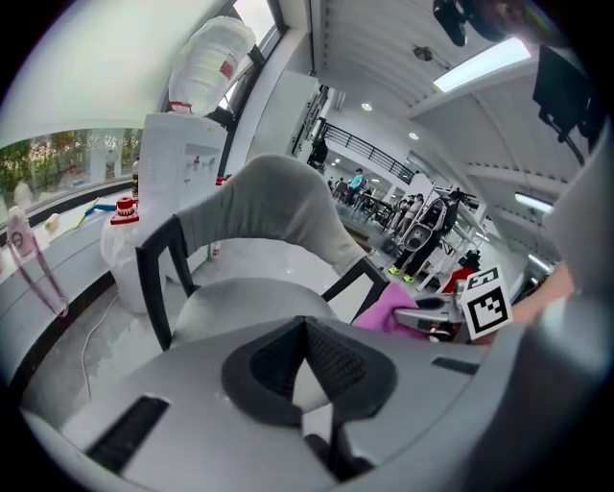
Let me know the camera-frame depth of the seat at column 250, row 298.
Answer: 362 mm.
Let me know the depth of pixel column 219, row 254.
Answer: 1038 mm.
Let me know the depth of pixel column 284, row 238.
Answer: 495 mm.
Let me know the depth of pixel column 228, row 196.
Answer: 339 mm.
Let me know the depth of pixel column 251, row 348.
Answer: 62 mm.
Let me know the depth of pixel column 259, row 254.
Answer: 1279 mm.
